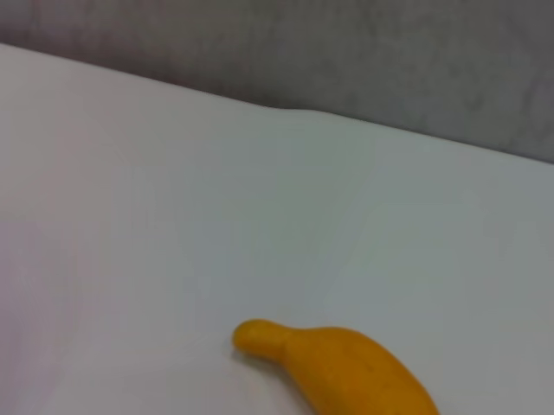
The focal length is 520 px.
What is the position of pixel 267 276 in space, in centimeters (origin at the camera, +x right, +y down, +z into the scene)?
(-0.9, 3.9, 30.4)

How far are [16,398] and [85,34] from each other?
47.0 centimetres

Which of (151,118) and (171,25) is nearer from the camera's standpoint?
(151,118)

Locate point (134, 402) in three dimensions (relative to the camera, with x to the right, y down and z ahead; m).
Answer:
(-0.061, 0.080, 0.218)

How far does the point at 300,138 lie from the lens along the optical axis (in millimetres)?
485

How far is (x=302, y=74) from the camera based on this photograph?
1.742ft

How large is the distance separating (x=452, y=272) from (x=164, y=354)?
0.627ft

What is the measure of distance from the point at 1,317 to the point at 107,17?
41.5cm

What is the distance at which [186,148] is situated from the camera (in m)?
0.429

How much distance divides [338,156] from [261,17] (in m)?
0.168

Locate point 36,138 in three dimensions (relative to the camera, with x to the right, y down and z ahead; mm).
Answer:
(-185, -53, 398)

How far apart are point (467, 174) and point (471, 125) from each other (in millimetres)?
60

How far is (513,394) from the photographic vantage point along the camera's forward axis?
0.257m

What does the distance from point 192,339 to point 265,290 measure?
5.5 centimetres

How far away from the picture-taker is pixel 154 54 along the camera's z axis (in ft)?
1.872

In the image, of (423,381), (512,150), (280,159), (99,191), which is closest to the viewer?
(423,381)

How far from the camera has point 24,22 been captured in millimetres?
595

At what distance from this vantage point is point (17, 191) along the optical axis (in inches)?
13.17

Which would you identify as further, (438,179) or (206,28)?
(206,28)

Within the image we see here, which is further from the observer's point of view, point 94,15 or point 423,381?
point 94,15

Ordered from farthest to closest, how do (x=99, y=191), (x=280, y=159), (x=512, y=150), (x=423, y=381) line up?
(x=512, y=150)
(x=280, y=159)
(x=99, y=191)
(x=423, y=381)

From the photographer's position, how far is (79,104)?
1.538ft

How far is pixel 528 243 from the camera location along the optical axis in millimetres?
386
